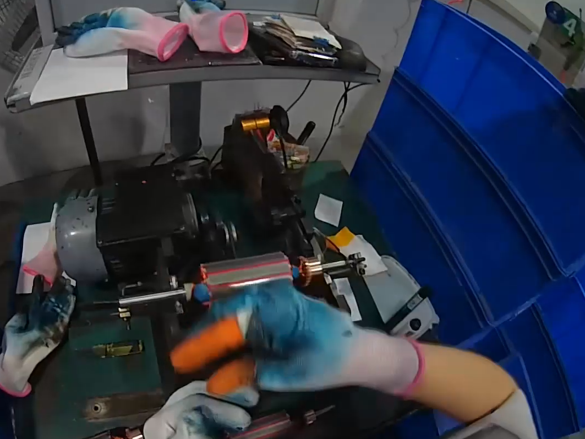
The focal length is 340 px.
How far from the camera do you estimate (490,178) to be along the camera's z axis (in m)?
0.46

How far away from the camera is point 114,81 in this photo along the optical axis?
304mm

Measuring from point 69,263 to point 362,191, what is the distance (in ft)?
1.88

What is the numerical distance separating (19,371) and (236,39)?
0.51 metres

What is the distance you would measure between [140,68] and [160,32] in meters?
0.05

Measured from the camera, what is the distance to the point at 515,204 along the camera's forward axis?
0.43 m

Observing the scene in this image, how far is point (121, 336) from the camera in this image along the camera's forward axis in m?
0.39

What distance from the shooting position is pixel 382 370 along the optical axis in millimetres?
221

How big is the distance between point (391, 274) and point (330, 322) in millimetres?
414

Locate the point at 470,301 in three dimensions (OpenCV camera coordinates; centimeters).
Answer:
(31.4, 12.8, 51.5)

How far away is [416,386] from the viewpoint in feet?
0.73

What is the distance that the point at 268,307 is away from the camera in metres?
0.20

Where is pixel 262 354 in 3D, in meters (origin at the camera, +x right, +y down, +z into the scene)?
(-0.017, 0.082, 0.197)

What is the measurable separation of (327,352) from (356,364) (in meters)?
0.03

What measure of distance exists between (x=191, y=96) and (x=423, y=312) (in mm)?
561

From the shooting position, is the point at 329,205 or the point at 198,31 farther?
the point at 329,205

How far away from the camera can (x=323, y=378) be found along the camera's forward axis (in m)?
0.20

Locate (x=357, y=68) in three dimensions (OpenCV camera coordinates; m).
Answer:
(0.103, -0.221, 0.460)

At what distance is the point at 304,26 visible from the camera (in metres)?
0.41
